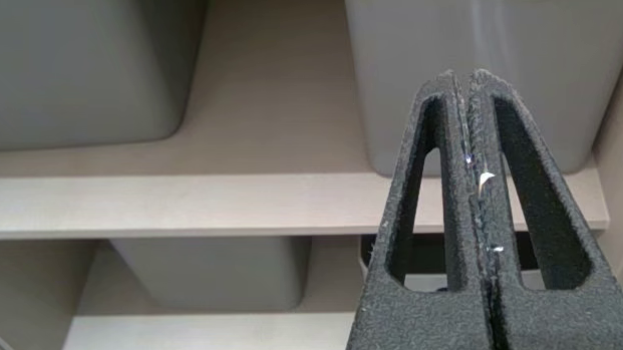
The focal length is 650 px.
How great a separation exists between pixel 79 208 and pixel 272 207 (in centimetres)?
19.6

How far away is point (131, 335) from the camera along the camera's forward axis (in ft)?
3.523

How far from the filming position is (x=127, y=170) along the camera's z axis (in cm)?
74.1

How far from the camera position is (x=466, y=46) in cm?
52.2

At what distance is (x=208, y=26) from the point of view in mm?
869

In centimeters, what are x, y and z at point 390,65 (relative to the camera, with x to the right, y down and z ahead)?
(6.7, -9.3, 55.1)

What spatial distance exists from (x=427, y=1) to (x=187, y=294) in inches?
26.60

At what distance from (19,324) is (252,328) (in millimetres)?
311

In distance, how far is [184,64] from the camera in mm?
765

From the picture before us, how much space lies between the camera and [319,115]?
757mm

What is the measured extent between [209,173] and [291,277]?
0.309 metres

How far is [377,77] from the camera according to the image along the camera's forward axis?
1.861ft

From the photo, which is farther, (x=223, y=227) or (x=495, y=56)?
(x=223, y=227)

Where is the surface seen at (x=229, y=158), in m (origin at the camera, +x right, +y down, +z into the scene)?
(-0.087, -0.020, 0.735)

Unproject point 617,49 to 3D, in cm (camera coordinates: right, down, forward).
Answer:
(25.3, -10.4, 51.2)

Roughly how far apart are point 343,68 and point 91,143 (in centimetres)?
29.2

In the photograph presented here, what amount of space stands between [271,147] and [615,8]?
394mm

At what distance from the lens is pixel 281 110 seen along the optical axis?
30.22 inches

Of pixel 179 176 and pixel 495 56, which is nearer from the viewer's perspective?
pixel 495 56

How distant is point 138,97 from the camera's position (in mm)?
693
